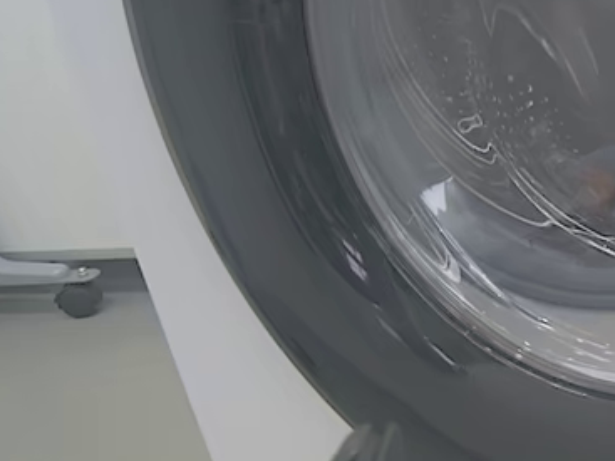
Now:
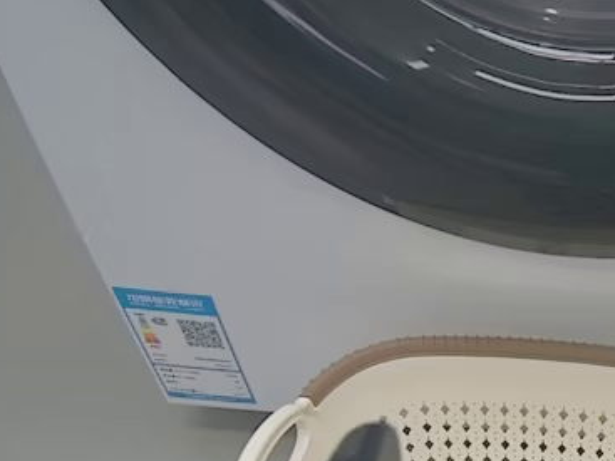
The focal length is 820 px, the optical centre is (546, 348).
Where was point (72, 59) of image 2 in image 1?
[225, 340]
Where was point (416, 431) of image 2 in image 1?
out of view
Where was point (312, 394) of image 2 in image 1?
out of view
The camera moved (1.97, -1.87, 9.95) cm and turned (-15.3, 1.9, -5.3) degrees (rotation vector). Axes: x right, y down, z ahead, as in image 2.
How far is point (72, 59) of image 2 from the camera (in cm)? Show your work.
Same point in image 1: (225, 340)
Lens distortion: too large to triangulate
Depth by eye ≈ 41.5 cm
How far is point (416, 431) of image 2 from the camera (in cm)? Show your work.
Same point in image 1: out of view, so can't triangulate
Depth by eye ≈ 51.7 cm
